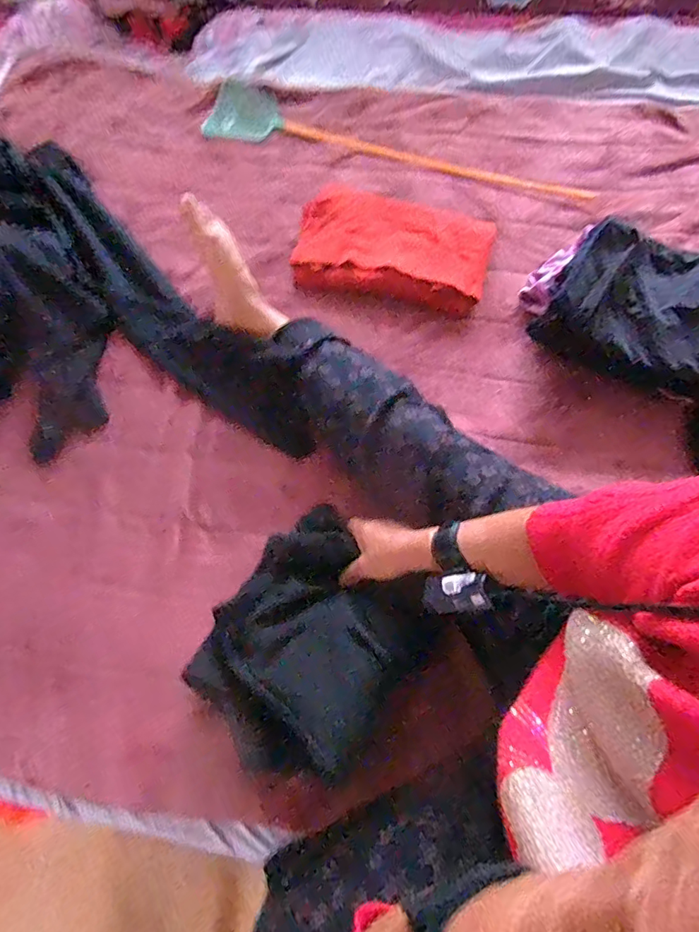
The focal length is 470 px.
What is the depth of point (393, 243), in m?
0.757
